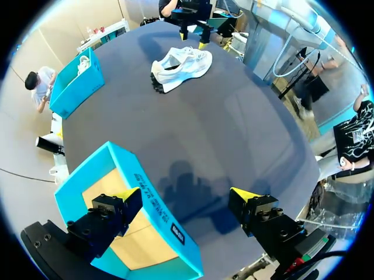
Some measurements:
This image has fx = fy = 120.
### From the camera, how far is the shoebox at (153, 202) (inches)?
10.2 inches.

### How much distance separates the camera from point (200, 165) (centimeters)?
35.7 centimeters.

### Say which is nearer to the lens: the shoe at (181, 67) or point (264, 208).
Point (264, 208).

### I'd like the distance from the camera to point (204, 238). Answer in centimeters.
29.1 centimeters.

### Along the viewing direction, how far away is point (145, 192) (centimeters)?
25.4 centimeters.

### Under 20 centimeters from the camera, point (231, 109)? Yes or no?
No.

